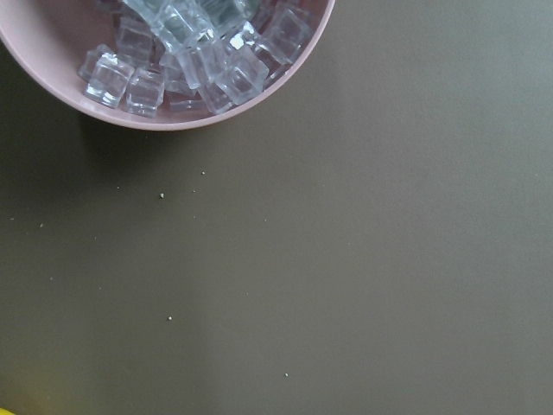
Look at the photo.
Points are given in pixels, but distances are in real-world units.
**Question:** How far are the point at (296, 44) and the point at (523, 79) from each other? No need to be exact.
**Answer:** around 205 mm

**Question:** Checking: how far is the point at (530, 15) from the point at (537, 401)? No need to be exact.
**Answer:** around 319 mm

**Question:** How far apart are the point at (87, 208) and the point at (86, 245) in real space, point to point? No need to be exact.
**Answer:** around 30 mm

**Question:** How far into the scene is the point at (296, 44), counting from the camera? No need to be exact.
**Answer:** around 230 mm

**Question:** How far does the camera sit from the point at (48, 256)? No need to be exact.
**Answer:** around 319 mm

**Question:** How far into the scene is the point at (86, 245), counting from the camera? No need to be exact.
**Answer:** around 320 mm

